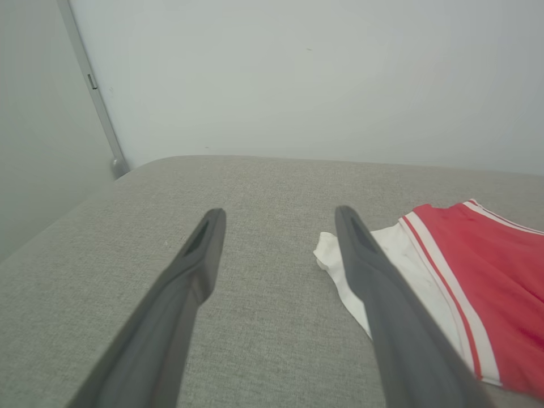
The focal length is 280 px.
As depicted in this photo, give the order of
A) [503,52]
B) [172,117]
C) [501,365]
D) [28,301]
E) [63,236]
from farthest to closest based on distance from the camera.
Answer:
[172,117] → [503,52] → [63,236] → [28,301] → [501,365]

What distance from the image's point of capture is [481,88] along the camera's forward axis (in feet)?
1.64

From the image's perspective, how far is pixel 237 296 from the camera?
9.52 inches

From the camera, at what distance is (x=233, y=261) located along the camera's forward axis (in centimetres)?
27.3

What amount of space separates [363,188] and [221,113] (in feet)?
1.46

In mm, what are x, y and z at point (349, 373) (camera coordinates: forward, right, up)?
(184, 52, -114)

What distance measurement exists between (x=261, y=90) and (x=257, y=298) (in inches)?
20.25

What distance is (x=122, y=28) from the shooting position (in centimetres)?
63.1

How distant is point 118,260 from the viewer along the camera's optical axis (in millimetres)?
294

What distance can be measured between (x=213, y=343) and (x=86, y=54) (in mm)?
786

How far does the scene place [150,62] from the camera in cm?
66.0

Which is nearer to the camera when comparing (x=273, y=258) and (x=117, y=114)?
(x=273, y=258)

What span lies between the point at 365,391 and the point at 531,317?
13.0cm

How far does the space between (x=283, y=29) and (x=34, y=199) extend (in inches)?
24.91

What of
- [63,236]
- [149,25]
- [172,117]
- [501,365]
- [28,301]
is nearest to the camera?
[501,365]

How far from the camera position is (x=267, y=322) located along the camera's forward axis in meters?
0.22

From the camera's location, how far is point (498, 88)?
0.49 m

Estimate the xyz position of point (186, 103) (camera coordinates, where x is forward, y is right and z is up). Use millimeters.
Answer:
(694, -212, 248)

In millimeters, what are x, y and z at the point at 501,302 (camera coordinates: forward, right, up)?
(193, 172, -75)

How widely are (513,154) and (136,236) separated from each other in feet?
2.37

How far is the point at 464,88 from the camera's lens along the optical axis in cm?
50.8

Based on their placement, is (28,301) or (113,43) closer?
(28,301)

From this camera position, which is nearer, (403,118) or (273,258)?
(273,258)
